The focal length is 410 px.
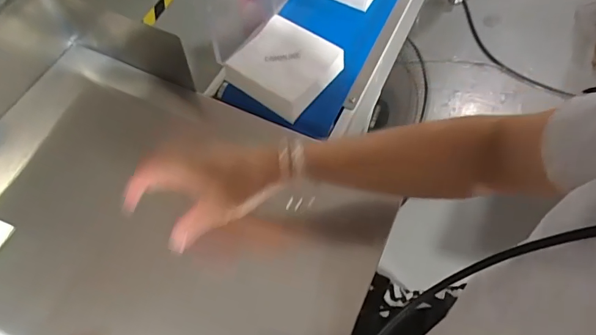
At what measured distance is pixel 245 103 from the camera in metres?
0.561

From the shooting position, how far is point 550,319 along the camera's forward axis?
0.198m

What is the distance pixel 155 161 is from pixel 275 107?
0.223 meters

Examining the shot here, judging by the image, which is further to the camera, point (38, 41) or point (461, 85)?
point (461, 85)

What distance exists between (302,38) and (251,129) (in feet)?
0.482

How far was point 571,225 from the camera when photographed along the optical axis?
218 mm

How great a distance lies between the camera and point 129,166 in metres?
0.684

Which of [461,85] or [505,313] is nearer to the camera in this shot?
[505,313]

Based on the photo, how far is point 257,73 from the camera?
0.548 meters

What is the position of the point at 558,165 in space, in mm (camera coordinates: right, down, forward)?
(179, -2, 284)

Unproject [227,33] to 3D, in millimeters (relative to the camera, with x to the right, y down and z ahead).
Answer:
(-278, -529, 1641)

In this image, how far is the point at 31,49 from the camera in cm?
55.3

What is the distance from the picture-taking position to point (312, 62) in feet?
1.858

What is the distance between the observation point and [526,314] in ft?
0.692

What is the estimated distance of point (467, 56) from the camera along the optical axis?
1732 millimetres

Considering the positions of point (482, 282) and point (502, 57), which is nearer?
point (482, 282)

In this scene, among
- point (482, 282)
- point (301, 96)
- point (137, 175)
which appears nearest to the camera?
point (482, 282)

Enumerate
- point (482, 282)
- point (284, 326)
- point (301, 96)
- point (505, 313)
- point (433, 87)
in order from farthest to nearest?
1. point (433, 87)
2. point (284, 326)
3. point (301, 96)
4. point (482, 282)
5. point (505, 313)

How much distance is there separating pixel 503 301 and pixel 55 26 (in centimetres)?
60.4

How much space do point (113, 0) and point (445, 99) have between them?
5.494 feet

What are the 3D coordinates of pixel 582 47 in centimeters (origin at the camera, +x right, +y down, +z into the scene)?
(115.4, -48.5, 167.6)

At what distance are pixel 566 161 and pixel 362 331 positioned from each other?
0.280 m

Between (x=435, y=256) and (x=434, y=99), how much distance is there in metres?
0.617
